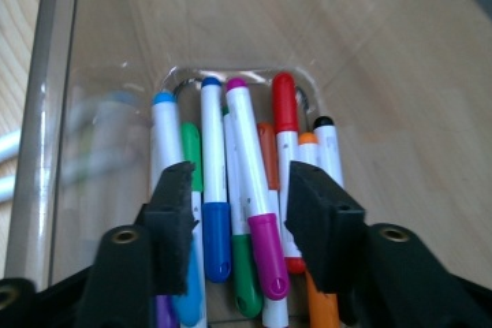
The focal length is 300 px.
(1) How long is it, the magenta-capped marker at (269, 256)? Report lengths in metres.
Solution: It's about 0.047 m long.
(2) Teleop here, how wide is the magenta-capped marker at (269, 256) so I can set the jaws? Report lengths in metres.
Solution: About 0.015 m, judging by the image.
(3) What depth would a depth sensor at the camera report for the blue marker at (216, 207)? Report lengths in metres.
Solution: Looks like 0.179 m.
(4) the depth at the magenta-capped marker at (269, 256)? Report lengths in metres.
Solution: About 0.167 m from the camera.
